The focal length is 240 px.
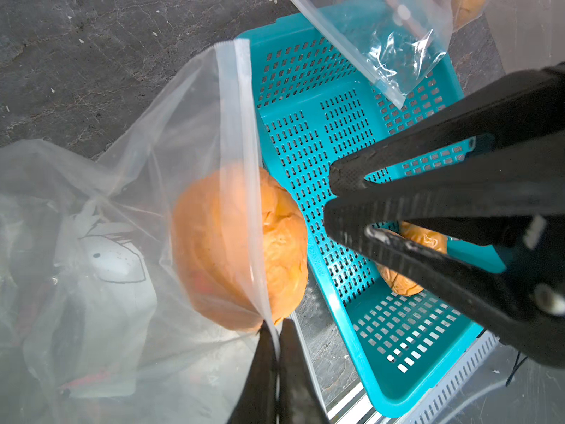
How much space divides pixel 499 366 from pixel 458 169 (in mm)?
565

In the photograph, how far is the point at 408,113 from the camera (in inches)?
12.93

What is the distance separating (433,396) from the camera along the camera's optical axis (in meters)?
0.379

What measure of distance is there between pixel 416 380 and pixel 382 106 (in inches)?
12.59

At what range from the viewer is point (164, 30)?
0.269m

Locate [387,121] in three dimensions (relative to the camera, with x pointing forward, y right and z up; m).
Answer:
(0.351, 0.157, 0.128)

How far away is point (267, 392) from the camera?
6.4cm

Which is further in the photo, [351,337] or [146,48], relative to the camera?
[146,48]

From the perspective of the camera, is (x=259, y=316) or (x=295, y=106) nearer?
(x=259, y=316)

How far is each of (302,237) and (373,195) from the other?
0.041 meters

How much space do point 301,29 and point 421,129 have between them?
0.584 feet

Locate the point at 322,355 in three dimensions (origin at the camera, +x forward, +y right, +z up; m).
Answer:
(0.320, 0.052, -0.177)

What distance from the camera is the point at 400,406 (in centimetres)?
22.7

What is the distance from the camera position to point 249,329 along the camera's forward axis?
0.329 feet

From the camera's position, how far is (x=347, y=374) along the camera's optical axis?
1.088 feet

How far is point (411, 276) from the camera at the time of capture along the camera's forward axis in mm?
85

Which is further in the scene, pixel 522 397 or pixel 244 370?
pixel 522 397
